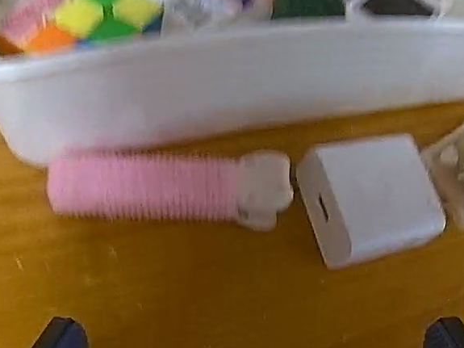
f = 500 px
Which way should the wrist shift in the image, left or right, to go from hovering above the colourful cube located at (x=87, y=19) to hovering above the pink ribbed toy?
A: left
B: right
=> B
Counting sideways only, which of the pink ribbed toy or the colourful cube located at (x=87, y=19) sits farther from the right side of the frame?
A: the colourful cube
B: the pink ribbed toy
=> A
